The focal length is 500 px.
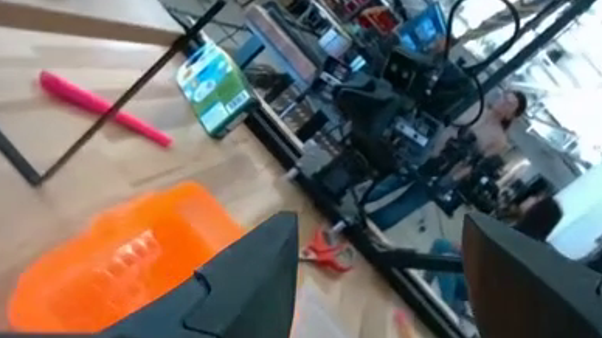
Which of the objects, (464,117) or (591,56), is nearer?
(464,117)

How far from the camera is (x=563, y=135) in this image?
392.9 centimetres

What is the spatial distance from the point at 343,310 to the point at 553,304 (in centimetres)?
54.1

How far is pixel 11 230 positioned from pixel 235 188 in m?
0.293

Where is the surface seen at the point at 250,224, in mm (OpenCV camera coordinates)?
(-54, 60, 561)

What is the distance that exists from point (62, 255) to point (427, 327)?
2.013 feet

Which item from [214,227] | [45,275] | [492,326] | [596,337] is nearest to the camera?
[596,337]

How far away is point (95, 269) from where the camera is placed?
336mm

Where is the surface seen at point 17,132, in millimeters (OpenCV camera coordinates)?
(-202, -27, 376)

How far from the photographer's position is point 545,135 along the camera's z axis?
3968 mm

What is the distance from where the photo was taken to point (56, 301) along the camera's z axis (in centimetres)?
29.7

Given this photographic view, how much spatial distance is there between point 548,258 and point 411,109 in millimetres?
538

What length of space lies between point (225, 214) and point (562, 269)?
399 millimetres

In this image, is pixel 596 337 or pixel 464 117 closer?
pixel 596 337

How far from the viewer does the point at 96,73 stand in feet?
1.713

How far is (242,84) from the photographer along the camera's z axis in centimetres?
63.8

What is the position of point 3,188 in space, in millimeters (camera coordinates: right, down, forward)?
(-186, 12, 332)

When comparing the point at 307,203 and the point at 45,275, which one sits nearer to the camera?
the point at 45,275

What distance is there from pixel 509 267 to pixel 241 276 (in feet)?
0.144

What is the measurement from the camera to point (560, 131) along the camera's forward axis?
155.05 inches

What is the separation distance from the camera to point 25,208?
0.334m

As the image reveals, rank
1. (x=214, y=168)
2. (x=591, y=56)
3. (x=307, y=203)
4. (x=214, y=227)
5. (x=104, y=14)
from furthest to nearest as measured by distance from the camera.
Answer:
1. (x=591, y=56)
2. (x=307, y=203)
3. (x=214, y=168)
4. (x=214, y=227)
5. (x=104, y=14)

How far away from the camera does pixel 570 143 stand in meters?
3.920
